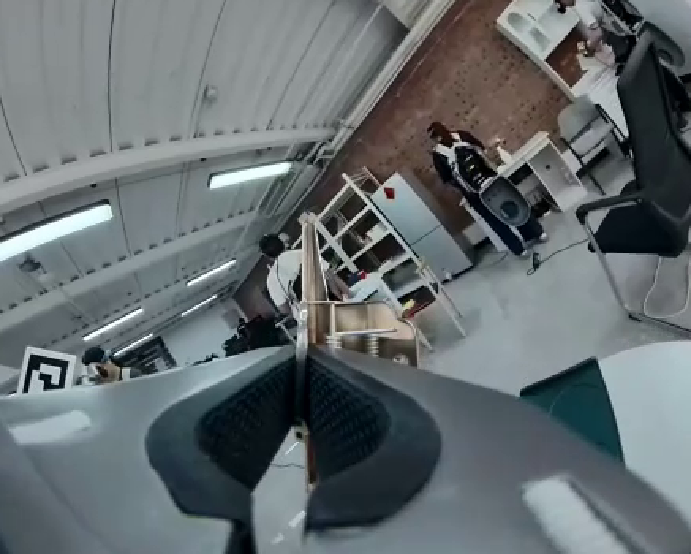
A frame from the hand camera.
The camera is separated from the point at x=396, y=30 by 2.05 m.
A straight line from the point at x=192, y=68 to the point at x=211, y=247 would be 3.34 m long.
Measured point to point, the point at x=392, y=87 and the point at x=268, y=152 are 1.93 m apart.
The point at x=396, y=30 lies at a distance from the point at x=143, y=160 of about 3.28 m.
The depth of the point at x=211, y=247 is 3.93 m.
The nearer to the camera, of the point at x=392, y=87 and the point at x=192, y=68, is the point at x=192, y=68.
Weighing the point at x=143, y=160 against the point at x=470, y=125 for camera distance, the nearer is the point at x=143, y=160.
Relative to the camera, the point at x=268, y=152 sits at a depth of 2.76 m.
